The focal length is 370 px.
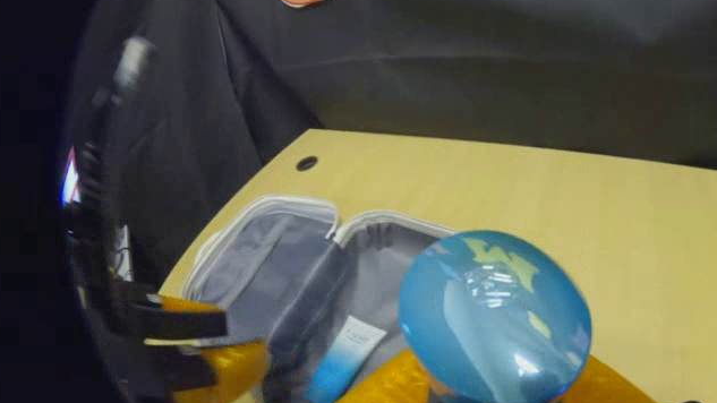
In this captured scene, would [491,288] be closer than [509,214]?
Yes

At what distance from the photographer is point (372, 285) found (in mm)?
443

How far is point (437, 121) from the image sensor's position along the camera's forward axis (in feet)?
2.312

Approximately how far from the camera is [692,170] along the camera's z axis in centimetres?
42.4

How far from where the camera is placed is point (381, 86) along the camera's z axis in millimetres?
724

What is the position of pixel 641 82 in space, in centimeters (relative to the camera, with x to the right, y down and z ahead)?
(42.5, -22.6, 42.9)

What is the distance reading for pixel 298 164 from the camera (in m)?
0.765

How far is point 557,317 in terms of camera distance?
0.221ft

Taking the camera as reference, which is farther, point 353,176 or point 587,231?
point 353,176

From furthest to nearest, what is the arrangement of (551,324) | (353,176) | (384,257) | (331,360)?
1. (353,176)
2. (384,257)
3. (331,360)
4. (551,324)

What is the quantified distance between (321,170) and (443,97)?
0.916 ft

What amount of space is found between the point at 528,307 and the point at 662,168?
596 millimetres

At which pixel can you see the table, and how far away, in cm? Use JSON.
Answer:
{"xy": [672, 286], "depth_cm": 29.9}

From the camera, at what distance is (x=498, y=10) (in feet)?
1.616

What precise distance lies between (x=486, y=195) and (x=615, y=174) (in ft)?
0.707

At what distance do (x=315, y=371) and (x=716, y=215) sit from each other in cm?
58.3

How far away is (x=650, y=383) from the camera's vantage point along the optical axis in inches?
8.99

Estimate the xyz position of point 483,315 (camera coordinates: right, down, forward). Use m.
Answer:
(0.025, 0.027, 0.071)

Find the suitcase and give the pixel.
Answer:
(264, 275)
